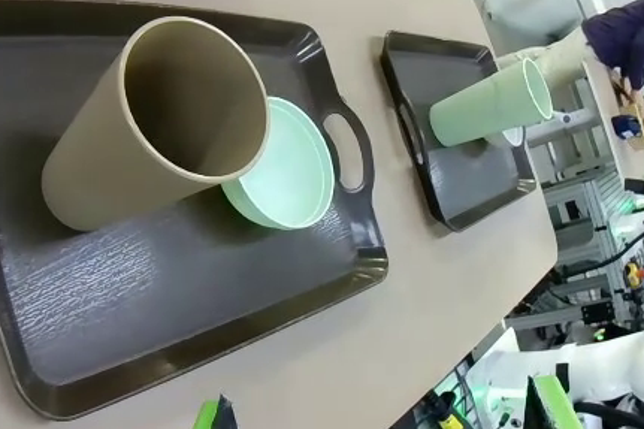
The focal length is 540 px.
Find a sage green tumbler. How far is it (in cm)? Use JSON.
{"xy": [513, 99], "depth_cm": 67.5}
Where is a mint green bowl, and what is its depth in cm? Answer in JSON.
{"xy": [287, 192], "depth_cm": 44.5}
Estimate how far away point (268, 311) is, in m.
0.45
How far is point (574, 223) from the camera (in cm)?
285.2
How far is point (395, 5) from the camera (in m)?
0.79
